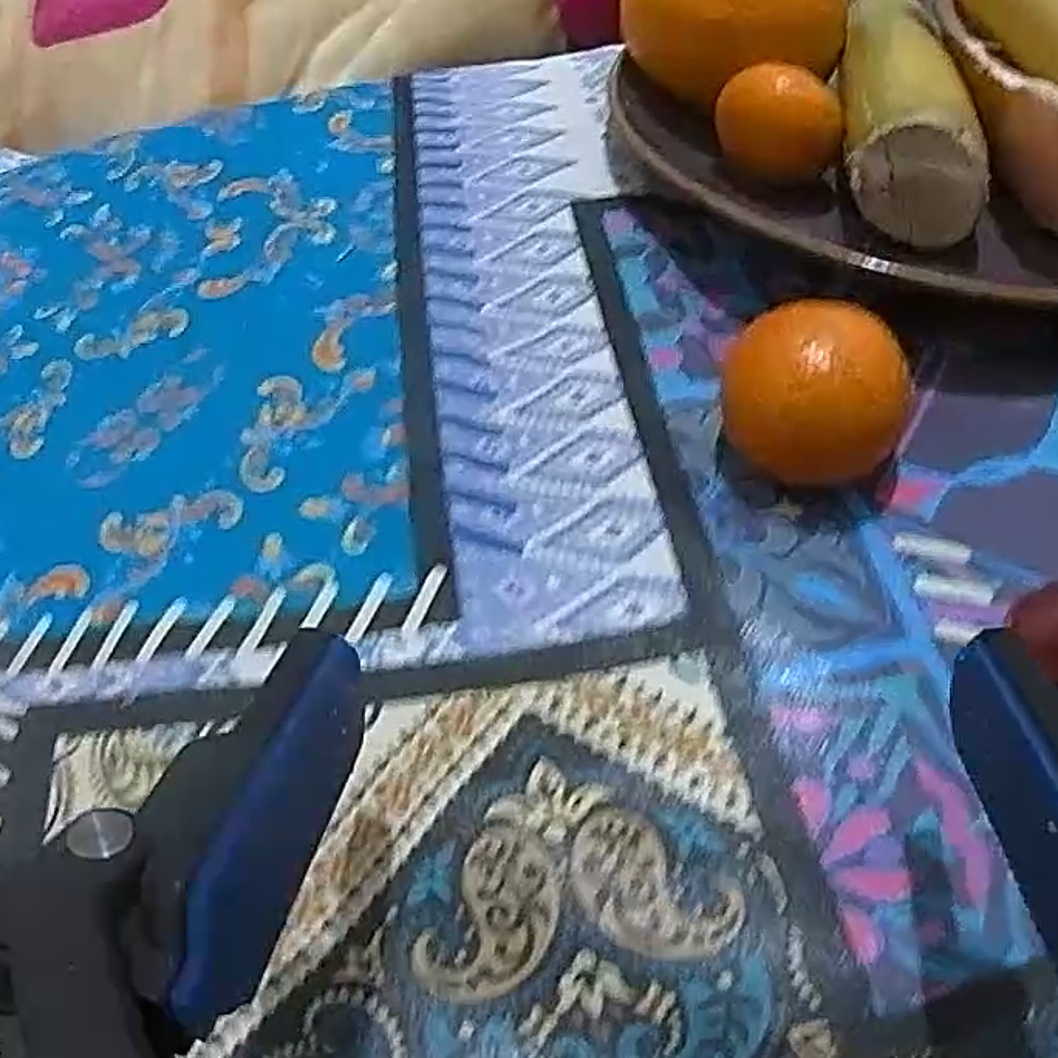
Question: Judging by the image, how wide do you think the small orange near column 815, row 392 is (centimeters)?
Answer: 3.6 cm

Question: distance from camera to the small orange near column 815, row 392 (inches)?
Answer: 6.7 in

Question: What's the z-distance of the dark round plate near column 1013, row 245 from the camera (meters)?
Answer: 0.234 m

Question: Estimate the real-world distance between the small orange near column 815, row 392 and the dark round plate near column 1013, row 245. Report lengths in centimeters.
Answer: 9.8 cm

